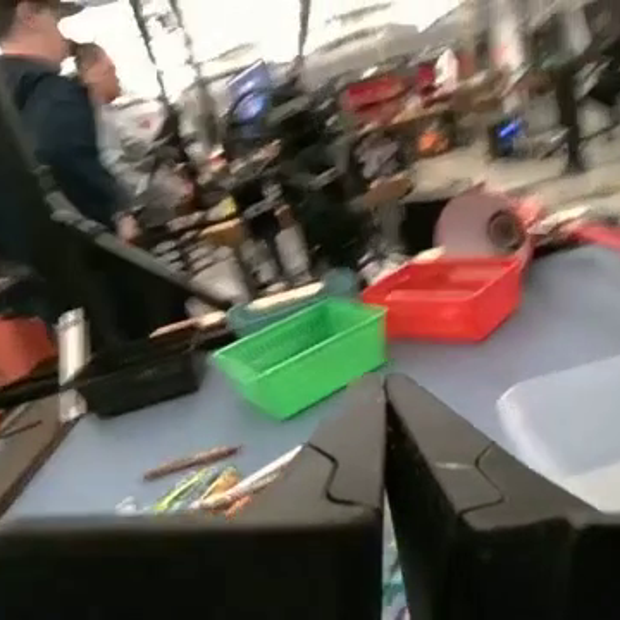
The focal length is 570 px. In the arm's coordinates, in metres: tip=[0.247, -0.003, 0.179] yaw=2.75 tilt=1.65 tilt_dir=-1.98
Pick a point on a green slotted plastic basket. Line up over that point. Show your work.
Green slotted plastic basket: at (298, 360)
Spot straight below the gripper: below the image
Gap right in the image ≈ -0.084 m
Gap up in the image ≈ 0.392 m
Image right, in the arm's axes = (cos(yaw), sin(yaw)) = (cos(2.75), sin(2.75)) = (-0.924, 0.382)
Image up, in the arm's axes = (-sin(yaw), cos(yaw)) = (-0.382, -0.924)
Move = gap right × image right + gap up × image up = -0.084 × (-0.924, 0.382) + 0.392 × (-0.382, -0.924) = (-0.072, -0.394) m
Target = tip + move = (0.247, -0.003) + (-0.072, -0.394) = (0.175, -0.397) m
Distance to move = √((-0.072)² + (-0.394)²) = 0.401 m
Lined up before moving (within 0.02 m)? 0.401 ≥ 0.02, so no
